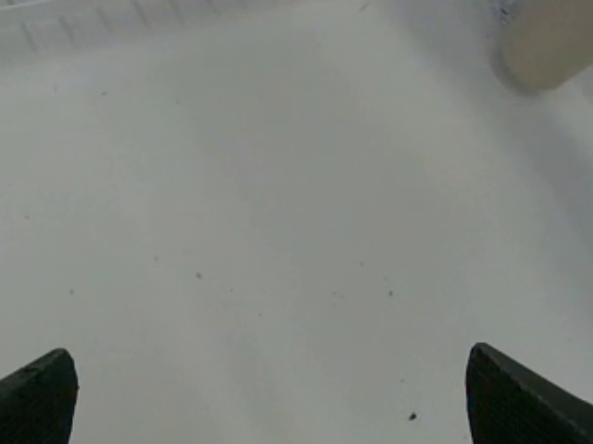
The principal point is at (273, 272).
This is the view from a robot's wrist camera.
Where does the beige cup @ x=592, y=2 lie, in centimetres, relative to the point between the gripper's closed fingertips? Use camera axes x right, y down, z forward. 21.2, -19.8, 31.6
